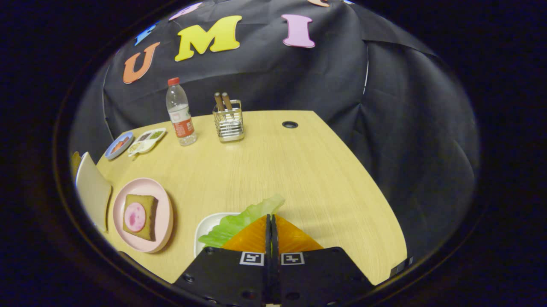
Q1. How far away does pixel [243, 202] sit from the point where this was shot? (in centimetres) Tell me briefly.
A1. Along the camera's viewing axis, pixel [243, 202] is 22.6 centimetres out.

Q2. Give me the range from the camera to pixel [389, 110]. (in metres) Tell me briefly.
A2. From the lens, pixel [389, 110] is about 0.449 metres away.

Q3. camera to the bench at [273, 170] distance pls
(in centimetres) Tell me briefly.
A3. The bench at [273, 170] sits 29.6 centimetres from the camera.

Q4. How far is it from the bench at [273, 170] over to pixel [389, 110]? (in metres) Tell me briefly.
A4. From the bench at [273, 170] to pixel [389, 110] it is 0.635 metres.

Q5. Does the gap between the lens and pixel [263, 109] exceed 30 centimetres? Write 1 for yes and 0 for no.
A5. 1

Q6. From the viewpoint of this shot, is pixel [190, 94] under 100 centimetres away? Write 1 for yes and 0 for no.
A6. 1

